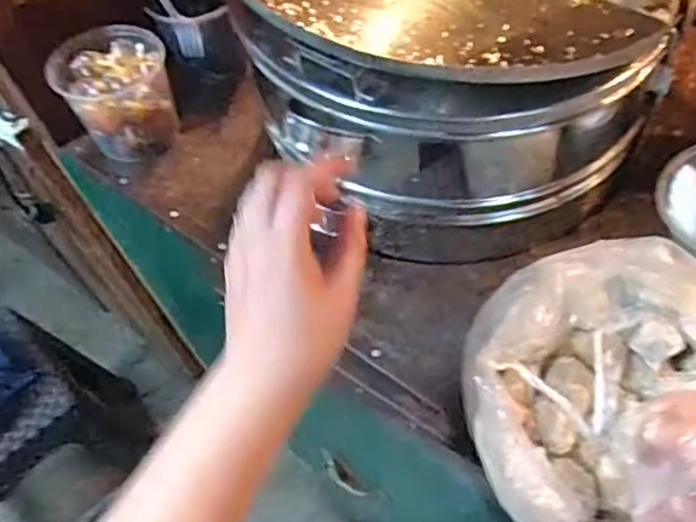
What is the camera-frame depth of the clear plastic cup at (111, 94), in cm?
73.2
